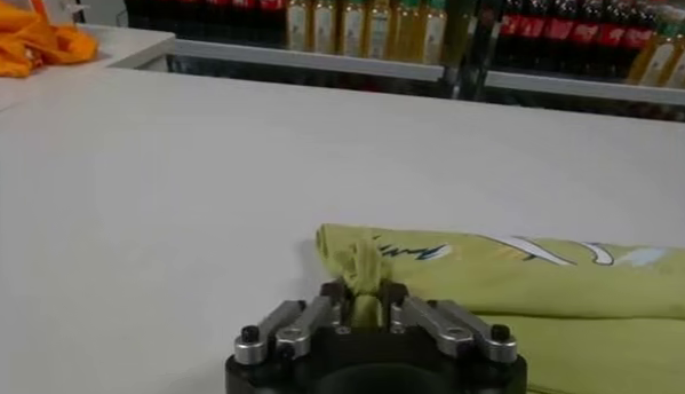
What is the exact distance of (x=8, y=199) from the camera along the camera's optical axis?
0.284 m

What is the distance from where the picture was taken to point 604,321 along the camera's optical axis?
0.224 metres

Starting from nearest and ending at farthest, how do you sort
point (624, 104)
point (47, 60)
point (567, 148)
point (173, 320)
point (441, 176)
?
1. point (173, 320)
2. point (441, 176)
3. point (567, 148)
4. point (47, 60)
5. point (624, 104)

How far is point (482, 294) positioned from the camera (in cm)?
25.2

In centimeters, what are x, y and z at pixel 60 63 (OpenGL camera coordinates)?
(-41.1, 19.4, -54.3)

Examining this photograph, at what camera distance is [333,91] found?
0.543 meters

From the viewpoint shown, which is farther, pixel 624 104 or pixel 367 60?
pixel 624 104

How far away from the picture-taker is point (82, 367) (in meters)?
0.183

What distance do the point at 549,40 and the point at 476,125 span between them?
27.92 inches

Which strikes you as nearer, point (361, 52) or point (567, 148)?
point (567, 148)

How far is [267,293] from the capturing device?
0.232m

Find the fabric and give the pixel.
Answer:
(365, 285)

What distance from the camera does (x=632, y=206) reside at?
0.363 m

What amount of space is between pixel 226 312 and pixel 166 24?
988 mm

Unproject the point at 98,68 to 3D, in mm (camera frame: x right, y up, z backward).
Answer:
(-359, 189, -551)

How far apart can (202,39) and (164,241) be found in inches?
34.70

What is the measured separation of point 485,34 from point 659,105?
84.5 cm

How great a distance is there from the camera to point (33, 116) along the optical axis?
40.5 cm
